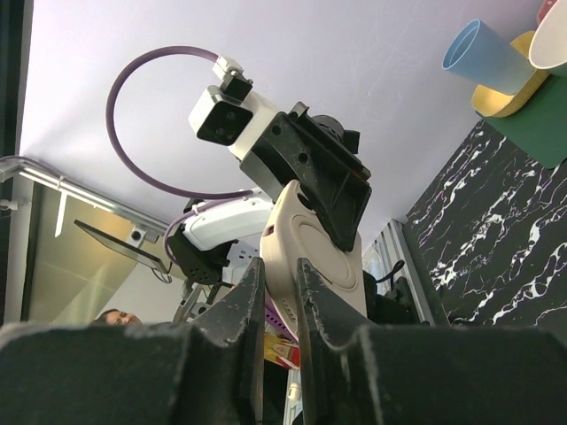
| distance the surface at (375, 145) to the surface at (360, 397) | 791 mm. |
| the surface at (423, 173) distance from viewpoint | 783 mm. |
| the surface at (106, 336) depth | 33 mm. |
